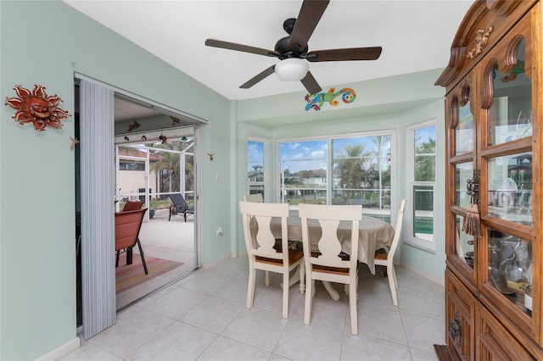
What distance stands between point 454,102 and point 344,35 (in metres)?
1.11

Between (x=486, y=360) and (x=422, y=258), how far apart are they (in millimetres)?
2083

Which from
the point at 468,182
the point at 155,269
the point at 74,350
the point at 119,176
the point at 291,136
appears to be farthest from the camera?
the point at 119,176

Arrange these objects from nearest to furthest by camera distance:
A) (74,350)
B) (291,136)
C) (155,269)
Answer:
(74,350) → (155,269) → (291,136)

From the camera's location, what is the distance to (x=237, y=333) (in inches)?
69.3

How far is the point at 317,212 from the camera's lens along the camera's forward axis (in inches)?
69.2

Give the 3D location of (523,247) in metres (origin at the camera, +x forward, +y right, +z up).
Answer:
(0.86, 1.00, -0.27)

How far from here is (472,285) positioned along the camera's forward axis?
3.58 feet

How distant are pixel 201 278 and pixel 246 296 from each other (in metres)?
0.75

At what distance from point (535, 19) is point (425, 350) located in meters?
1.98

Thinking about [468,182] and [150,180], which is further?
[150,180]

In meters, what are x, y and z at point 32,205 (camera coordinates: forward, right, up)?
(1.39, -1.53, -0.16)

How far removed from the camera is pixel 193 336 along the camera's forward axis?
1735mm

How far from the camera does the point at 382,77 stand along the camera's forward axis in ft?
9.02

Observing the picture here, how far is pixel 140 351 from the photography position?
1581mm

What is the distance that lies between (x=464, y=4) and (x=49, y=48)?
294cm

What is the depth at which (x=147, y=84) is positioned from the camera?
7.10 ft

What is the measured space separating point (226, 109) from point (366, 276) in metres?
3.11

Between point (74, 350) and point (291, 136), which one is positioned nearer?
point (74, 350)

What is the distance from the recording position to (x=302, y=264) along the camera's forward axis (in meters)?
2.31

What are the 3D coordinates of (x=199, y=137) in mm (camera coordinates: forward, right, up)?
(3074, -1016, 607)

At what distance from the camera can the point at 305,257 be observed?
1900 millimetres

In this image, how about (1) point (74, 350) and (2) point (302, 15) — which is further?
(1) point (74, 350)
